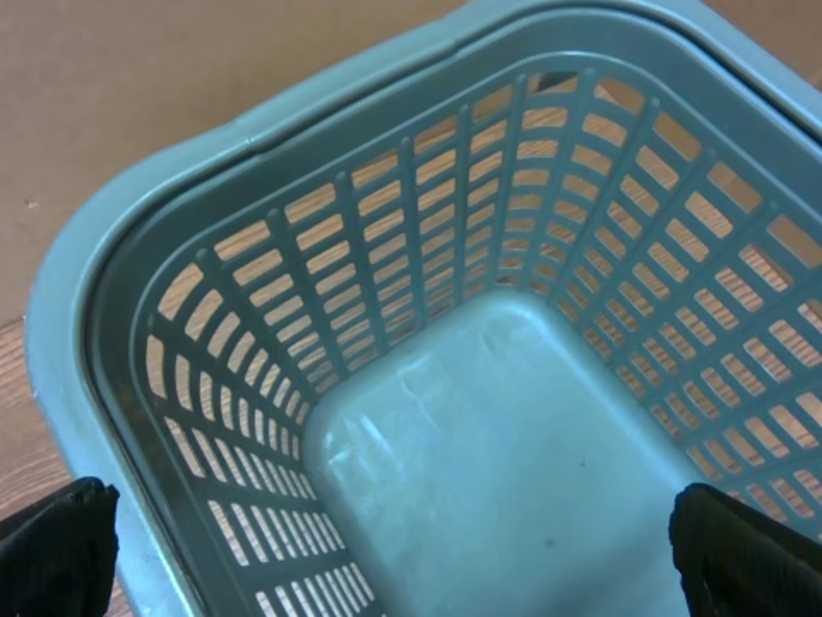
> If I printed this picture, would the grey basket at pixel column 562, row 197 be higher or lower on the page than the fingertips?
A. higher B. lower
A.
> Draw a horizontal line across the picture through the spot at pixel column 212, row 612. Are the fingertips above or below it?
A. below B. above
B.
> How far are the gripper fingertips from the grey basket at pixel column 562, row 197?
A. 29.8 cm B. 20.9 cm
A.
